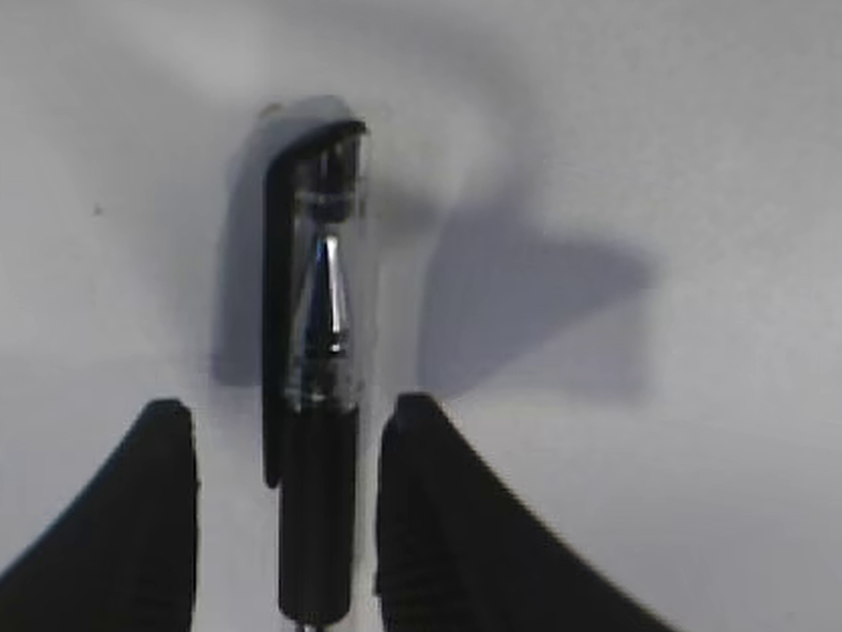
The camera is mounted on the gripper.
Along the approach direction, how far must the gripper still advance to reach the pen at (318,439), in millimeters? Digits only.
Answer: 7
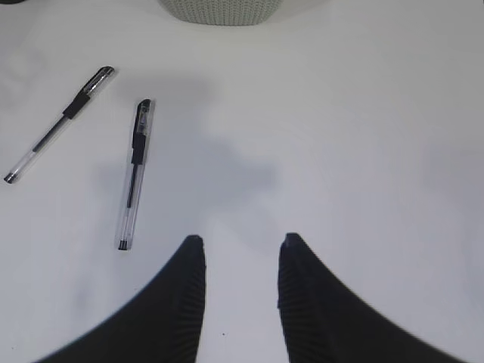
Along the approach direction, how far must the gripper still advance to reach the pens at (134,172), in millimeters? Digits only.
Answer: 232
